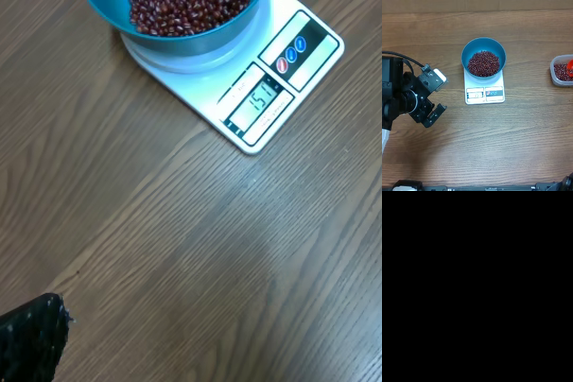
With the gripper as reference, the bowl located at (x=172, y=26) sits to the left.
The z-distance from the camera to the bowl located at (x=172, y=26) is 0.32 m.
